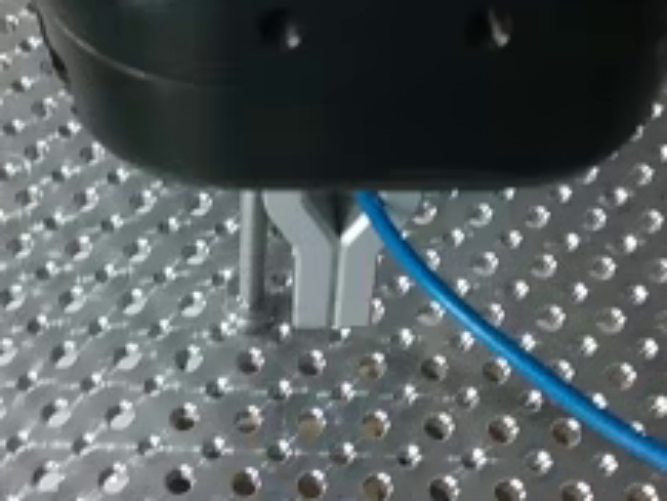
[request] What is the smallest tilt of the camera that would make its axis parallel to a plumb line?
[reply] 30°
